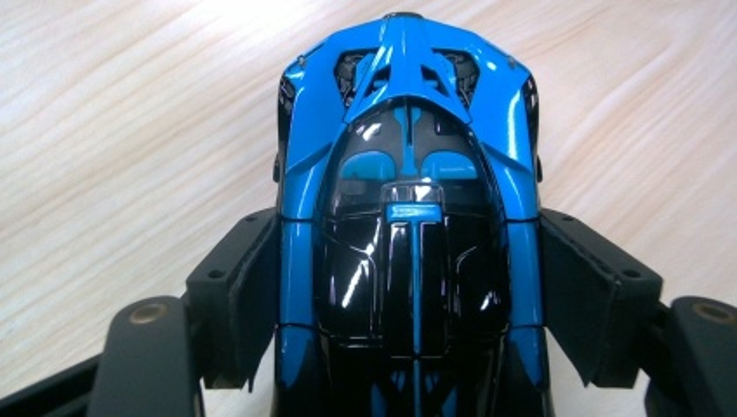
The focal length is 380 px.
[request] Pixel column 190, row 98 — depth, in millimeters? Use a full sentence.
[reply] The distance between the lens and pixel column 190, row 98 is 143 millimetres.
[request] how far apart the blue toy car seen at column 409, row 228 and pixel column 205, row 155
[millimeters] Use a full sentence.
[reply] The distance separating the blue toy car seen at column 409, row 228 and pixel column 205, row 155 is roughly 93 millimetres.
[request] How much distance separates the camera from pixel column 591, row 261, in millimeters? Tell me briefly.
[reply] The depth of pixel column 591, row 261 is 68 millimetres.
[request] i need the depth for pixel column 423, row 278
[millimeters] Use a full sentence.
[reply] The camera is separated from pixel column 423, row 278 by 74 millimetres.
